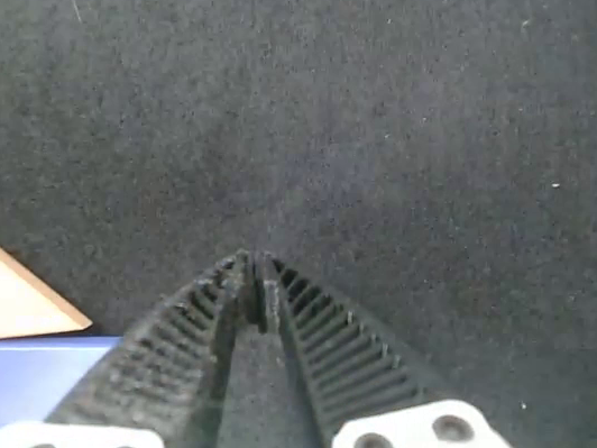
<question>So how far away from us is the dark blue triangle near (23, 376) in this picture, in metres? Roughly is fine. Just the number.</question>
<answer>0.14</answer>
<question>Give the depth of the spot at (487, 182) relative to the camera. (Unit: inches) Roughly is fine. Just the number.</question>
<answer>6</answer>
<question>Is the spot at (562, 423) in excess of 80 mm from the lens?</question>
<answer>Yes</answer>
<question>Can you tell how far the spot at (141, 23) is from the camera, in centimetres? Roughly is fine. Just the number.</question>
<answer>14</answer>
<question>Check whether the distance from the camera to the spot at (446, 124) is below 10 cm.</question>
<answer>No</answer>
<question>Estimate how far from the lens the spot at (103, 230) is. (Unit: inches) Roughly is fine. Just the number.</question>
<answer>6</answer>
